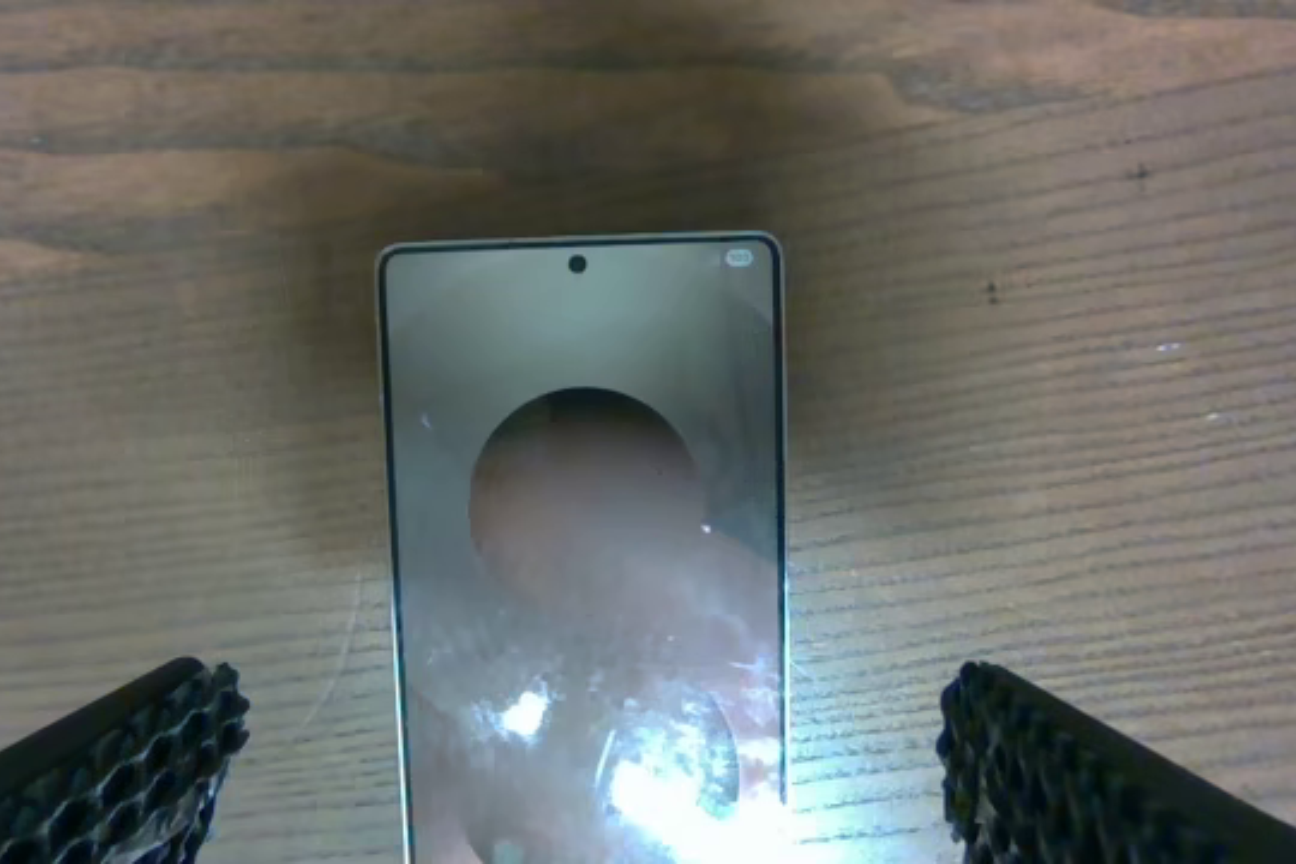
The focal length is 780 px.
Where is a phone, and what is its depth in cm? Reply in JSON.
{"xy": [582, 349], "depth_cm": 14.4}
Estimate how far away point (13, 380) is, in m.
0.155
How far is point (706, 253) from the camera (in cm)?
14.4
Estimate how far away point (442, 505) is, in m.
0.148
